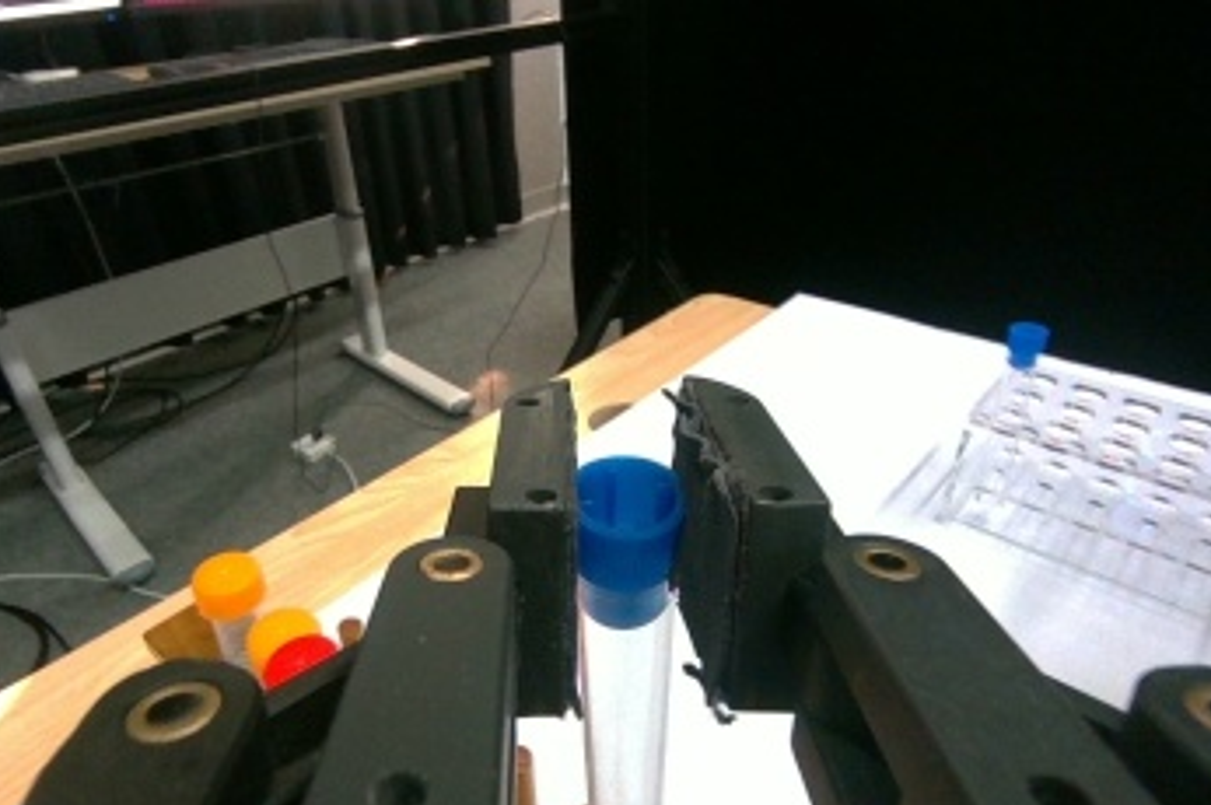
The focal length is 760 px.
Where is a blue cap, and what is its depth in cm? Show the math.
Location: (628, 484)
Edges: (630, 460), (630, 624)
Span in pixels = 624 - 460 = 164 px
Actual span ≈ 2.0 cm
Distance = focal length * actual span / span in pixels = 760 * 2.0 / 164 = 9.3 cm
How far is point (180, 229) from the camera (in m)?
1.86
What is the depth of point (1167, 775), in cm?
5.3
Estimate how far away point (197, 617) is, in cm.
27.7
